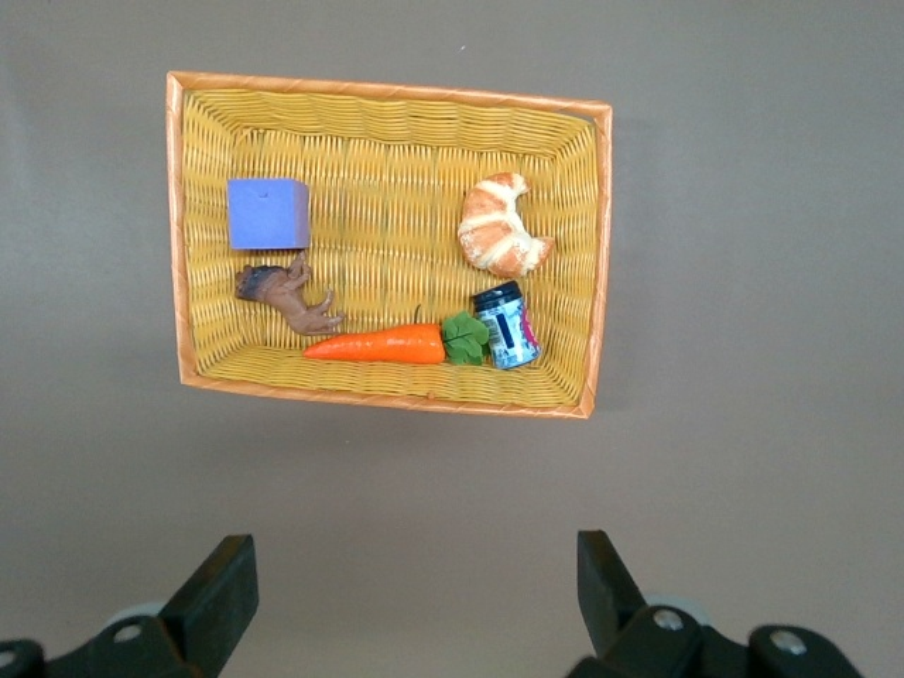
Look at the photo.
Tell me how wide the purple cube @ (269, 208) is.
For the purple cube @ (269, 208), the width is 6.8 cm.
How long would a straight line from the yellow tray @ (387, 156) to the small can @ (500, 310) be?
The direct distance between the yellow tray @ (387, 156) and the small can @ (500, 310) works out to 19.1 cm.
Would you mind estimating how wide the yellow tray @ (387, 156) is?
Edge to edge, the yellow tray @ (387, 156) spans 39.4 cm.
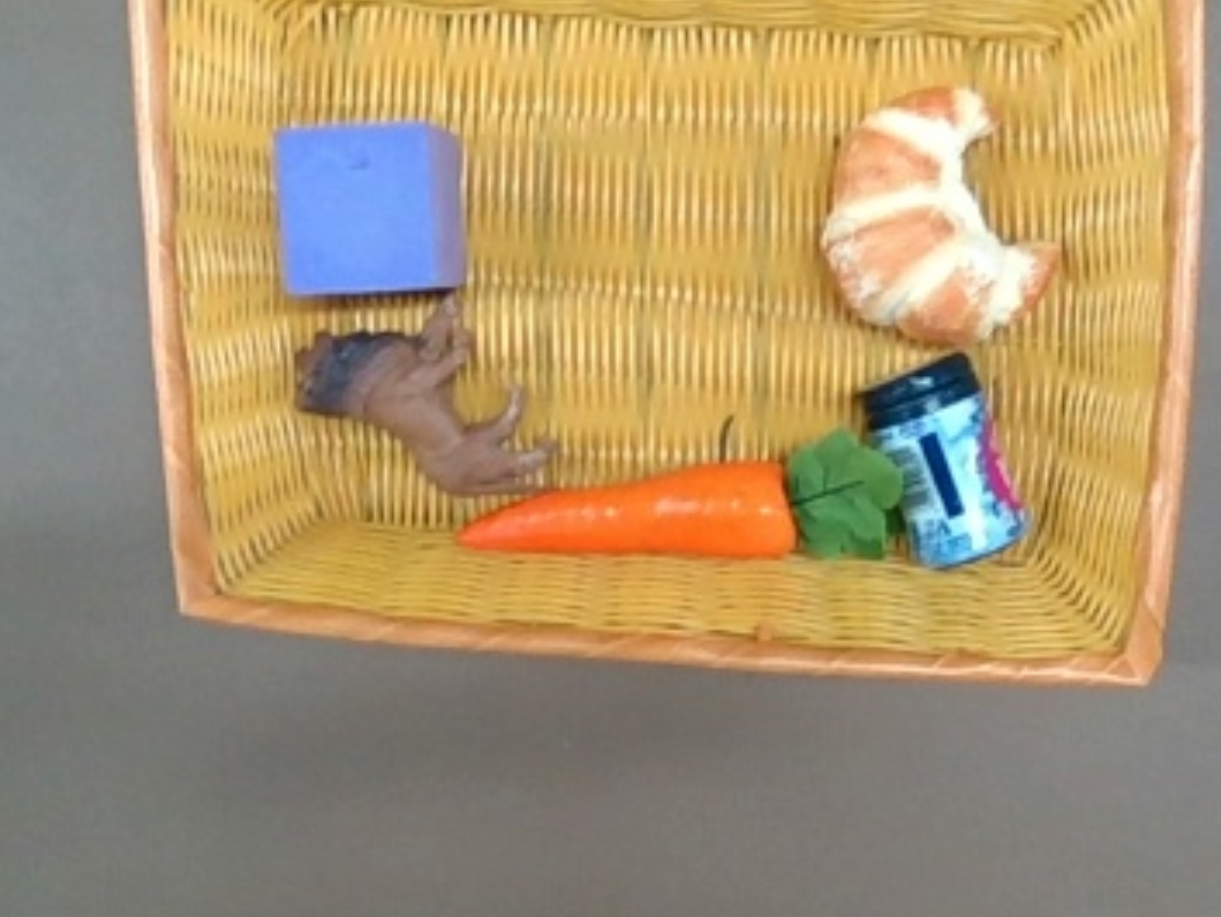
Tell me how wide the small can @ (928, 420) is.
For the small can @ (928, 420), the width is 3.8 cm.
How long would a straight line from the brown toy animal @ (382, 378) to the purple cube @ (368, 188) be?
The direct distance between the brown toy animal @ (382, 378) and the purple cube @ (368, 188) works out to 8.0 cm.
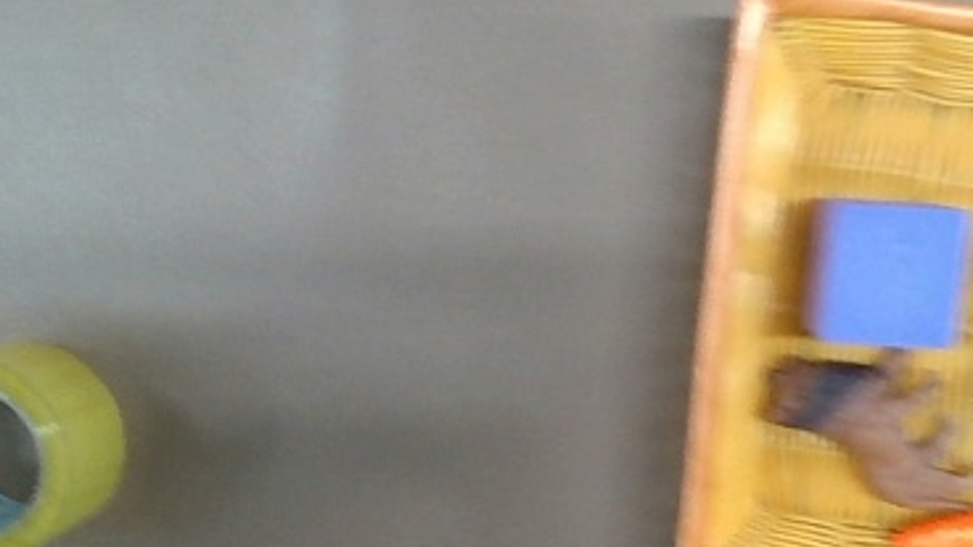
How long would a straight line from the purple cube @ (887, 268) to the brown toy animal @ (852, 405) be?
The direct distance between the purple cube @ (887, 268) and the brown toy animal @ (852, 405) works out to 7.6 cm.
